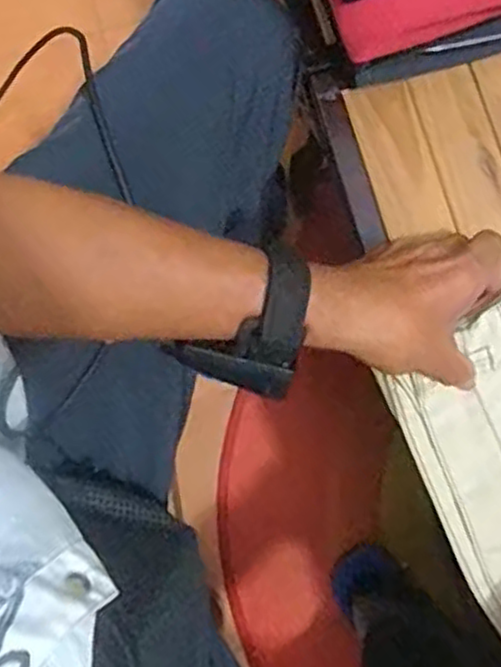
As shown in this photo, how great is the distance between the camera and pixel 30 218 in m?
0.311

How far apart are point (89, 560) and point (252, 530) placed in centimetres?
54.2

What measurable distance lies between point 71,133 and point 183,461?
52.5 cm

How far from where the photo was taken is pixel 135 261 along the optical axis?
337 mm

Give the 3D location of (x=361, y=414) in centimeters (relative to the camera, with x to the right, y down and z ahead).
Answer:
(12.7, 8.8, 81.7)

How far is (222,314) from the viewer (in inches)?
14.32

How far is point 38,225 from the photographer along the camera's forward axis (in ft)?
1.025

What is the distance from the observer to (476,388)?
468 millimetres

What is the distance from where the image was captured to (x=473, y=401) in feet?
1.535

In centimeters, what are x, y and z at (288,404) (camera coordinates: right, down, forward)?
(4.4, 7.7, 83.0)

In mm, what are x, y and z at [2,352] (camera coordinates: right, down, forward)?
(-147, 9, 425)

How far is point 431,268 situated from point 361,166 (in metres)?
0.116

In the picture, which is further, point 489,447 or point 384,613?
point 384,613

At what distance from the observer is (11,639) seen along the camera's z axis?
0.300m

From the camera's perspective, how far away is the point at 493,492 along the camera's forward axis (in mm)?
468

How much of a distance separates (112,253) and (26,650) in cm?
16.4

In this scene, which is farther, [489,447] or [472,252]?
[489,447]

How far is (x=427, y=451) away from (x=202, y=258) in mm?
216

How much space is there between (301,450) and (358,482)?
2.88 inches

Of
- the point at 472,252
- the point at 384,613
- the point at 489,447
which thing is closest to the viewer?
the point at 472,252

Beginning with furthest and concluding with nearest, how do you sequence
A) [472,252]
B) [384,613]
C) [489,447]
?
[384,613] → [489,447] → [472,252]

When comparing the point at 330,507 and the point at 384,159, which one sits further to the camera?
the point at 330,507

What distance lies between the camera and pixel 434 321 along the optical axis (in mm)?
403
